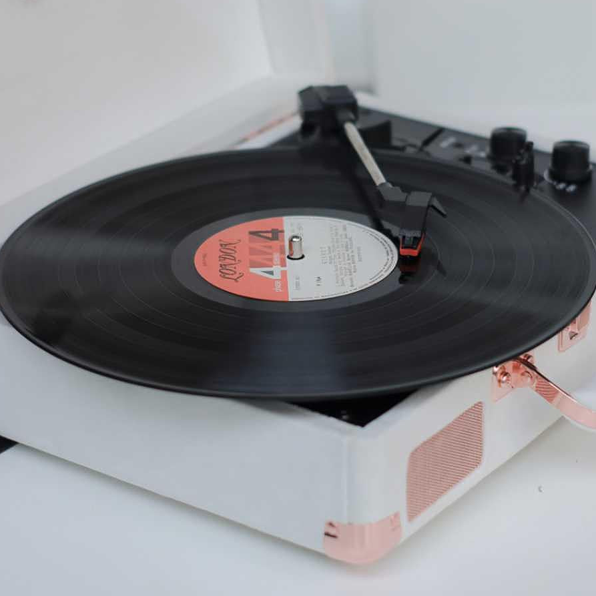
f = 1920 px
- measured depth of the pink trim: 32.9in
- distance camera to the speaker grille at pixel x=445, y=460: 34.2in
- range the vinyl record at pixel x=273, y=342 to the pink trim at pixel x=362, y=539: 3.8in
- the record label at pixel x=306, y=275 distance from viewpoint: 36.9in
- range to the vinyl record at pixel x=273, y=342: 33.9in
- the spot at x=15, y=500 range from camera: 36.5in
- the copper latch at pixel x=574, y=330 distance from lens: 36.6in
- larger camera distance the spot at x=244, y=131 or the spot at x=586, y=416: the spot at x=244, y=131
